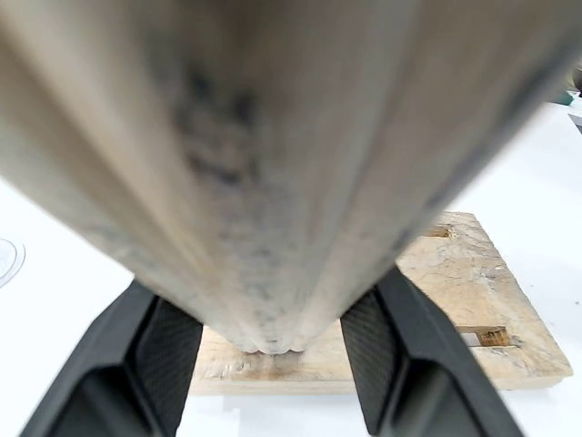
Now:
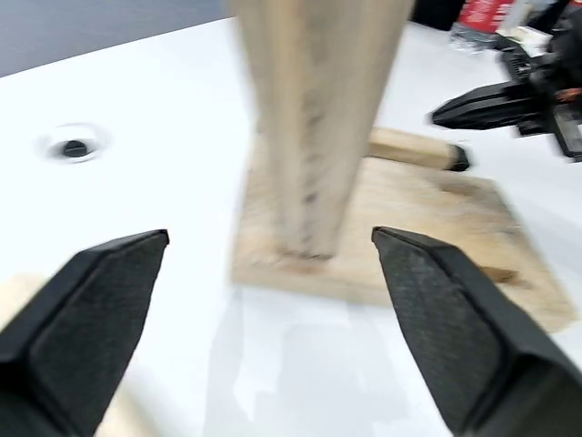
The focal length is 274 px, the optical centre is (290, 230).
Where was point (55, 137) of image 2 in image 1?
out of view
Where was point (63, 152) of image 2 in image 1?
out of view
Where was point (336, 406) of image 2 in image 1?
out of view
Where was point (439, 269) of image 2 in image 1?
on the gripper
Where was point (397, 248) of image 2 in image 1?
on the gripper
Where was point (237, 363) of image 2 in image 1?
out of view
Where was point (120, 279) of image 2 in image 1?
on the gripper
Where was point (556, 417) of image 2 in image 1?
on the gripper
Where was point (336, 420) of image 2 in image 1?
out of view
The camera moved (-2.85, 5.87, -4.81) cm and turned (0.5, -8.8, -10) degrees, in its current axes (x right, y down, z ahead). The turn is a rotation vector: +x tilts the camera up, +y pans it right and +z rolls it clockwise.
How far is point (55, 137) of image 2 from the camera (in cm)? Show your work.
Match in image 1: out of view, so can't triangulate
Depth by eye ≈ 25.7 cm
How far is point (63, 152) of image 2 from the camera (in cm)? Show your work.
Match in image 1: out of view, so can't triangulate
Depth by eye ≈ 24.8 cm
